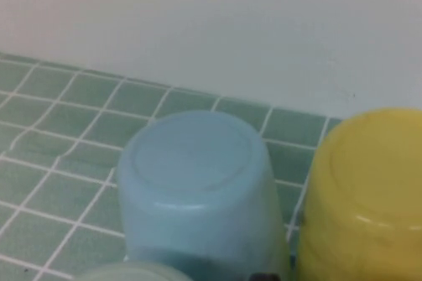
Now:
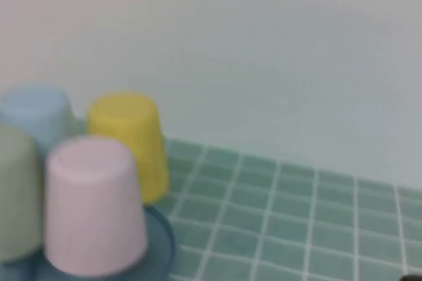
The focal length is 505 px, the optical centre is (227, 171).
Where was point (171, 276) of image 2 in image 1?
out of view
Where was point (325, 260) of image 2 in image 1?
out of view
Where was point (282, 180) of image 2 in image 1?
out of view
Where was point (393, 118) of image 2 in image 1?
out of view
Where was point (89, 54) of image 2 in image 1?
[231, 29]
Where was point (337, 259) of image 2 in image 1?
out of view
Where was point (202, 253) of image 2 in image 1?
out of view
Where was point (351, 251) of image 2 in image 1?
out of view
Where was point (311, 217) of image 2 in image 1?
out of view
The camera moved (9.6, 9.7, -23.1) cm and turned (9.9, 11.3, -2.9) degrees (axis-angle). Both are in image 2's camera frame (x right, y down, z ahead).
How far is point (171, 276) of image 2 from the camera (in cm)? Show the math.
In image 1: out of view, so can't triangulate
Depth by eye ≈ 44.2 cm
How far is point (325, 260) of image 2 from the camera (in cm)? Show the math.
In image 1: out of view, so can't triangulate
Depth by eye ≈ 48.0 cm
